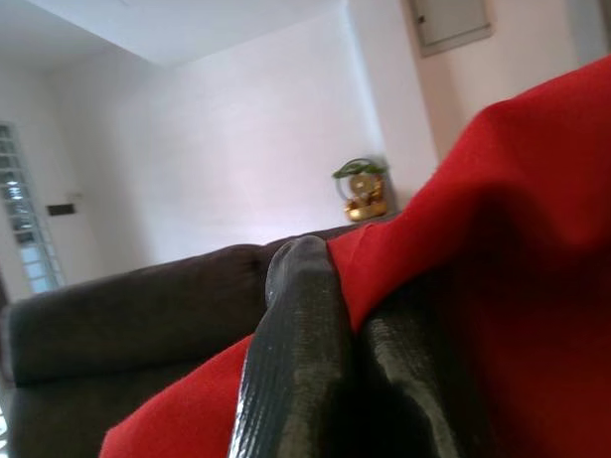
(1) Estimate how far from the lens the surface at (253, 269) is.
Solution: Roughly 79.8 cm from the viewpoint.
(2) i need the depth for the surface at (43, 417)
Solution: Around 83.5 cm.
(3) Looking at this photo, what's the depth of the surface at (69, 377)?
Solution: I'd say 85.0 cm.
(4) Range to the surface at (48, 353)?
Solution: Around 85.1 cm.
(5) Tell me the distance from the viewpoint to the surface at (184, 309).
Solution: The camera is 80.1 cm from the surface at (184, 309).
(6) Need depth of the surface at (338, 273) from the camera.
Solution: The depth is 6.8 cm.
(7) What's the range from the camera to the surface at (536, 202)?
Solution: Depth: 6.5 cm.
